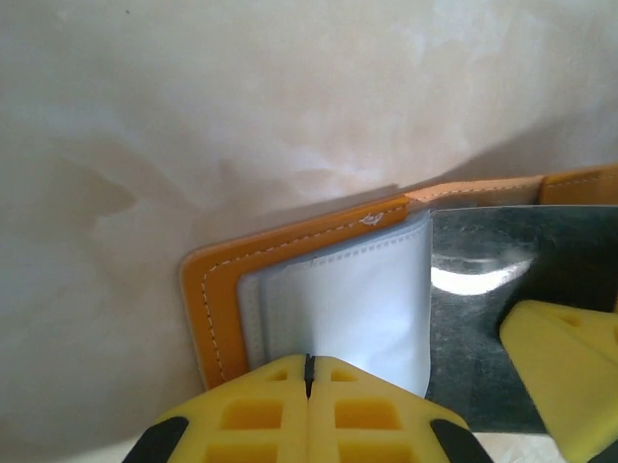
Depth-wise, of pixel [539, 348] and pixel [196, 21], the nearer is pixel [196, 21].
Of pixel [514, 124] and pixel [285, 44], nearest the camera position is pixel [285, 44].
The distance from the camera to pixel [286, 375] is 8.1 cm.
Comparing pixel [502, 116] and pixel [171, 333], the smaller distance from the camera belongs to pixel [171, 333].
